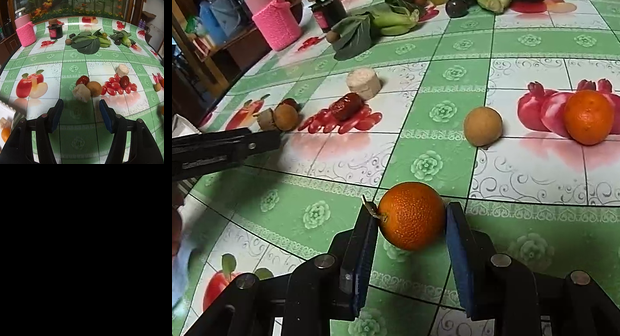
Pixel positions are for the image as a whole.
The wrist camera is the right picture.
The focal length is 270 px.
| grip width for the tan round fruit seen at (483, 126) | 2.5 centimeters |
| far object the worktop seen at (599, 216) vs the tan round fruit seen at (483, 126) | the tan round fruit |
